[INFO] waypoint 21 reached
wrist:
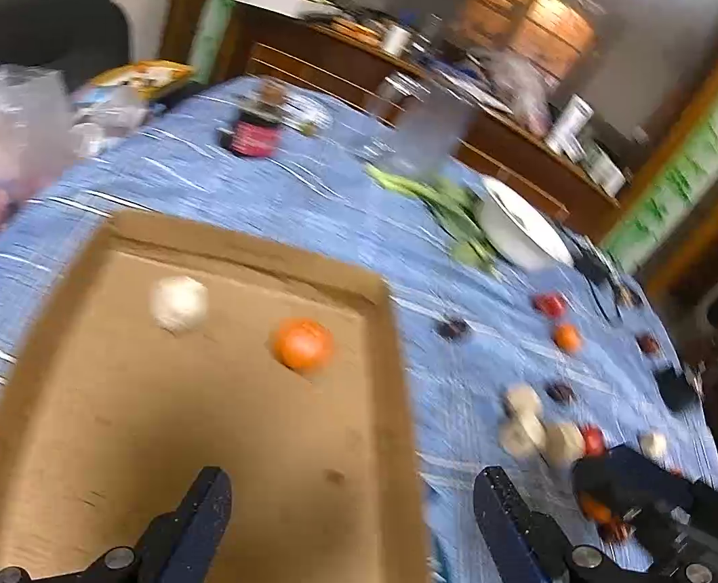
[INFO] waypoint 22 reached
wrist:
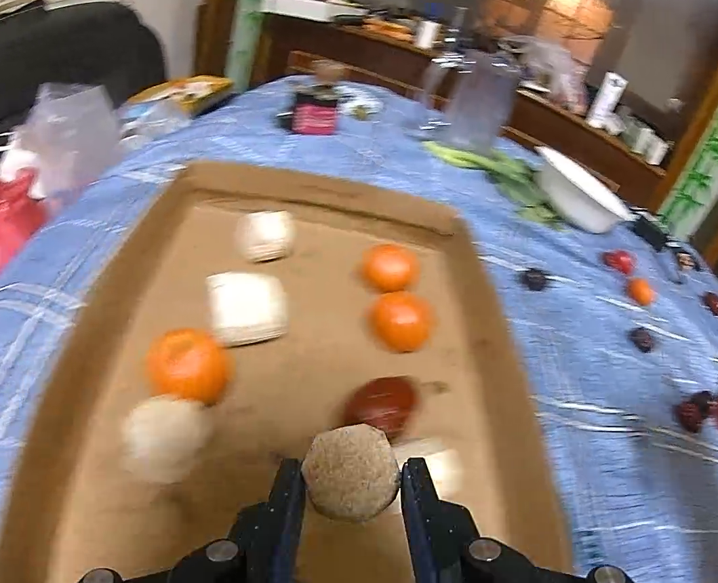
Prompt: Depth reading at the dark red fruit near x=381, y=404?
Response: ~0.169 m

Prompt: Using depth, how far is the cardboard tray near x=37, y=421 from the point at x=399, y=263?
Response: ~0.208 m

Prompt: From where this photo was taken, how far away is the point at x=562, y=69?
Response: ~0.873 m

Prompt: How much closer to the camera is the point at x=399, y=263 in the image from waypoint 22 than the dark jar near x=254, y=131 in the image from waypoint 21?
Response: 0.155 m

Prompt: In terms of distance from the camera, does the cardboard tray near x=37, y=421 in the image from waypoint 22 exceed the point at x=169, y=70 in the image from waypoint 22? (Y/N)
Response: N

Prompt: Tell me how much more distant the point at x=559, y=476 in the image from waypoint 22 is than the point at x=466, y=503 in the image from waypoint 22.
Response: ~0.025 m

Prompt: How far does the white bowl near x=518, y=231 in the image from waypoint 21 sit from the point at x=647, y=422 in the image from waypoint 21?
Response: ~0.287 m

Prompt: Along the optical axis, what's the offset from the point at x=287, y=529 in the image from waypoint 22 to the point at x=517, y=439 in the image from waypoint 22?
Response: ~0.099 m

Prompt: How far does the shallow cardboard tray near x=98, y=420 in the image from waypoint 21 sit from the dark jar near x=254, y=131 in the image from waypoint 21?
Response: ~0.329 m

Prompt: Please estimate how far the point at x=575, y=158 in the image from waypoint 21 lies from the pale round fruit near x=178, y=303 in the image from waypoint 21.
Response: ~1.103 m

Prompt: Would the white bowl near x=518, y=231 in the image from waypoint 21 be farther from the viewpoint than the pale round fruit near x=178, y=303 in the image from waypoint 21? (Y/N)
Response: Y

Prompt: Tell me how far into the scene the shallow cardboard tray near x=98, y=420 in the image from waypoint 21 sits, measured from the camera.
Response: ~0.177 m

